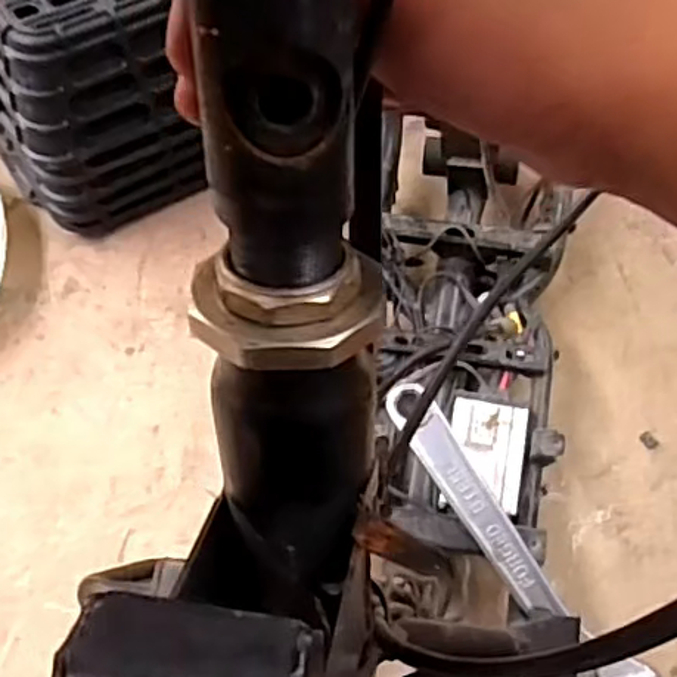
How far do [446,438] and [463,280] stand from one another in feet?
0.722

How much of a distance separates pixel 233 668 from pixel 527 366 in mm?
666

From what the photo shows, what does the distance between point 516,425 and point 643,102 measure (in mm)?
594

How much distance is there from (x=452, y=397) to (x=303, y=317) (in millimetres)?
610

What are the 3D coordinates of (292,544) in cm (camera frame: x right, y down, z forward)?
(-1.2, 5.6, 22.3)

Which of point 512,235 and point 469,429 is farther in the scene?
point 512,235

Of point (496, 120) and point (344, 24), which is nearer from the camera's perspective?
point (344, 24)

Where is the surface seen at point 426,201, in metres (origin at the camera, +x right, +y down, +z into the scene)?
(0.110, -0.162, 0.993)

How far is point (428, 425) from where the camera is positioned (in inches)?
27.09

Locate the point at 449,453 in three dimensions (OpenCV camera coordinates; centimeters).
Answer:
(9.5, 9.8, 68.5)

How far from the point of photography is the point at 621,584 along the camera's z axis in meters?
0.741

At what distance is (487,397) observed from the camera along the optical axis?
2.464ft

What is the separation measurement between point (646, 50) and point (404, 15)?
0.159 feet

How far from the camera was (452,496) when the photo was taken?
681mm

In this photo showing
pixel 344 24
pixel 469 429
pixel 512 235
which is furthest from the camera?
pixel 512 235

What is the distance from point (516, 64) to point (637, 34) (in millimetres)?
24

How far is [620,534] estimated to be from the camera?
75.5 centimetres

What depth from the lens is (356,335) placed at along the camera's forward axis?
0.610 ft

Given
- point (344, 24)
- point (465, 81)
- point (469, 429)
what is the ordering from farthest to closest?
point (469, 429) → point (465, 81) → point (344, 24)

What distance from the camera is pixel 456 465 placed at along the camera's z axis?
0.684 metres

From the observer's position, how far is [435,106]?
0.181 meters

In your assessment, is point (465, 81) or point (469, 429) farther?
point (469, 429)

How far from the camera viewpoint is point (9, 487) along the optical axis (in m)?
0.841
